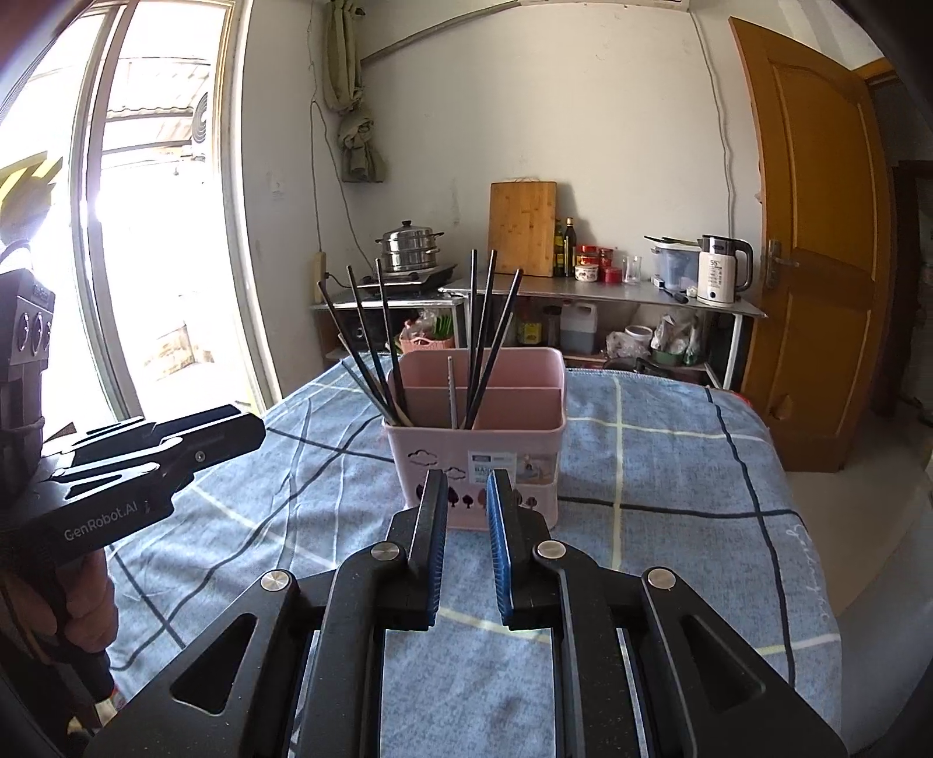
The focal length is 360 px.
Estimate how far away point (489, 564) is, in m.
0.269
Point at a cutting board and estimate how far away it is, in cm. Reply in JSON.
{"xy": [523, 209], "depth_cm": 140.9}
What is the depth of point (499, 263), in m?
1.535
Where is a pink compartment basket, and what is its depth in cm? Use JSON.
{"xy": [516, 432], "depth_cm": 25.9}
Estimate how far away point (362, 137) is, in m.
1.408
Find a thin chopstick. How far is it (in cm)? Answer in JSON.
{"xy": [396, 372], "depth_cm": 30.4}
